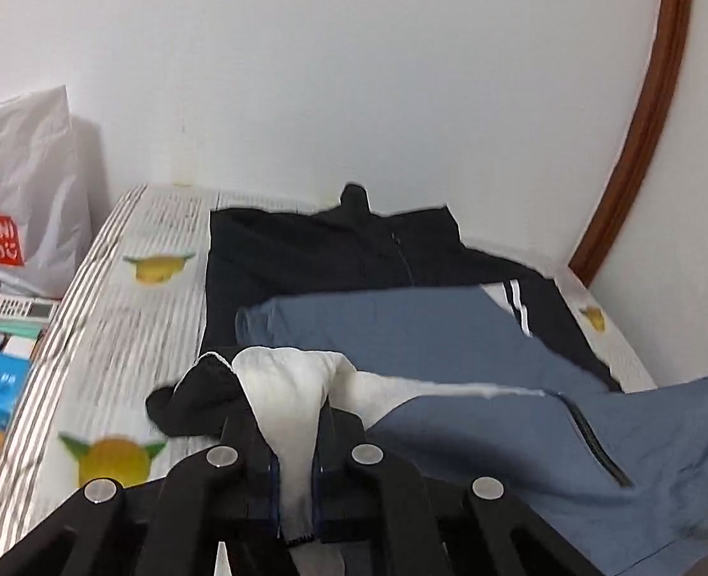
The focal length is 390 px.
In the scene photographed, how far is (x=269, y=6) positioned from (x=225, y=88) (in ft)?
0.451

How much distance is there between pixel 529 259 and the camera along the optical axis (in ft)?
2.396

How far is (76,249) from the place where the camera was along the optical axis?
47.4 cm

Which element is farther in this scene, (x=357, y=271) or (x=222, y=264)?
(x=357, y=271)

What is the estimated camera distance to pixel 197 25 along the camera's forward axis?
41.1cm

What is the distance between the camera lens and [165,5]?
0.379 metres

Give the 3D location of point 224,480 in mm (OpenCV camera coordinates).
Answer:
(-25, 40, 70)

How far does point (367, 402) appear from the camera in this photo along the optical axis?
13.1 centimetres

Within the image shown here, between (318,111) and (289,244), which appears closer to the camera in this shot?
(289,244)

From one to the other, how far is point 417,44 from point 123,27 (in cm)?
42.5

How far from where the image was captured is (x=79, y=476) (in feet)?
0.630

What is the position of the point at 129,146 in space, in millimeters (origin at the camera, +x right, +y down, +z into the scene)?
(-335, -217, 493)

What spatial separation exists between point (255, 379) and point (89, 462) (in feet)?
0.673

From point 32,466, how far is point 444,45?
688mm

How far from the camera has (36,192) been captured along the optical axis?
1.264ft

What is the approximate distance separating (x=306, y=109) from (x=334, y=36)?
0.119m

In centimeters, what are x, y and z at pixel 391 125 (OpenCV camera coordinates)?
(6.5, -24.9, 56.6)

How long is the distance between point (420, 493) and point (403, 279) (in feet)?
1.431

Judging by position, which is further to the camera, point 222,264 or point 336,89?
point 336,89

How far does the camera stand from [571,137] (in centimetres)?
62.8

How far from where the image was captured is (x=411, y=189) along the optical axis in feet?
2.111
